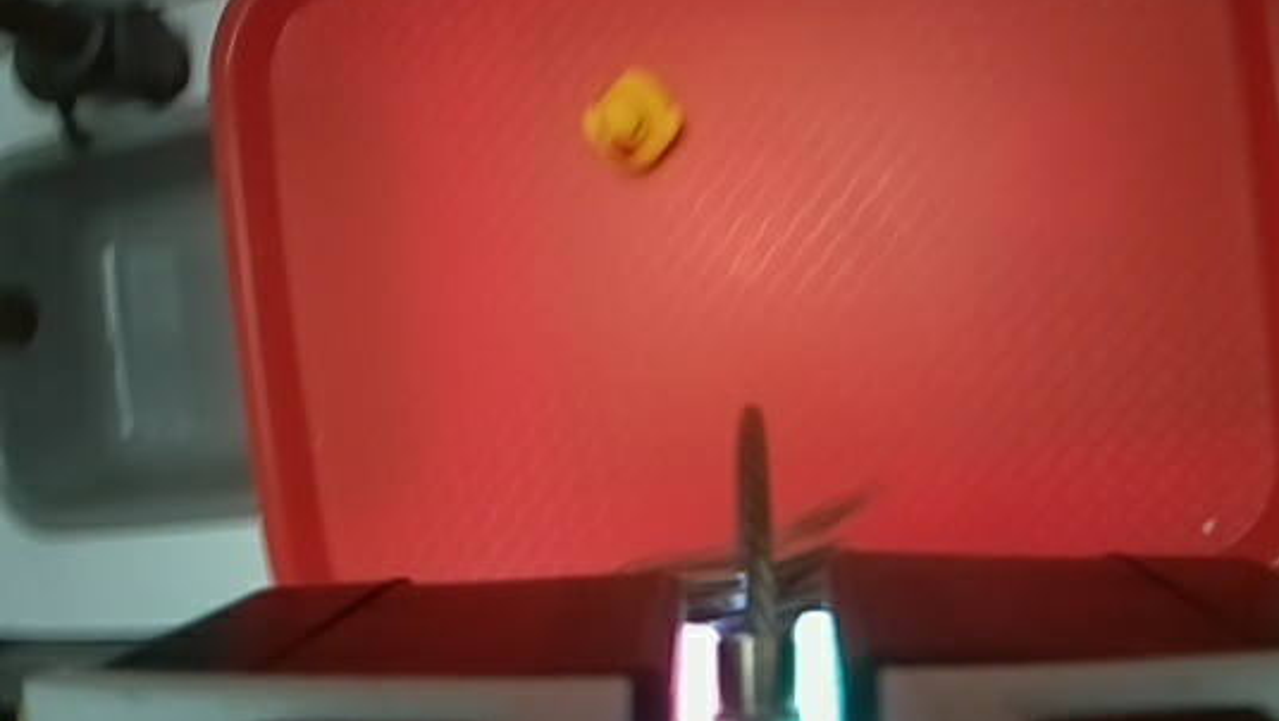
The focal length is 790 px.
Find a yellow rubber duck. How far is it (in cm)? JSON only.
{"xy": [633, 122], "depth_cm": 27.9}
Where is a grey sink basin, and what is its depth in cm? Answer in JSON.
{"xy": [120, 397], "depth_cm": 33.3}
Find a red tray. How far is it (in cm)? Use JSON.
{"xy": [979, 218], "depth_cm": 28.6}
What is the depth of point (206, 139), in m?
0.321
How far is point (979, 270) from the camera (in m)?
0.287
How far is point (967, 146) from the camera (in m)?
0.285
